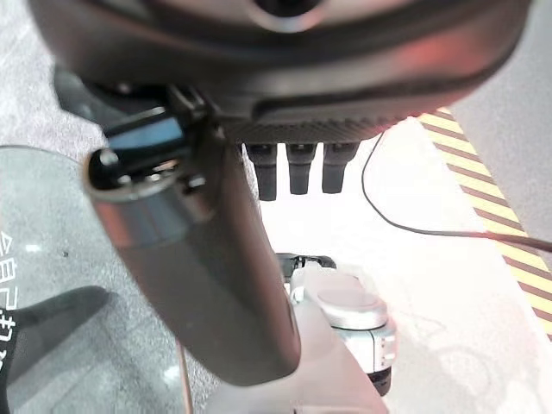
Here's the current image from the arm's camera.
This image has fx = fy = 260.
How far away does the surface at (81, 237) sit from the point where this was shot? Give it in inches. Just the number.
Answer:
28.3
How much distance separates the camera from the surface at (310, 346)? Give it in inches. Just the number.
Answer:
6.4
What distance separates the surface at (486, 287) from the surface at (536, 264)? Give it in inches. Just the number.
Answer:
5.9
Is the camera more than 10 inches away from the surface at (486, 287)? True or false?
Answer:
true
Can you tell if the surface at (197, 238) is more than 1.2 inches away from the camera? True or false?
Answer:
true
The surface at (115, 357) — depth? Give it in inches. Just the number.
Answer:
24.9
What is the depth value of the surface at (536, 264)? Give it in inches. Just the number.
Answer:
25.7
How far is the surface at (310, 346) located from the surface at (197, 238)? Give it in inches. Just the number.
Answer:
5.2
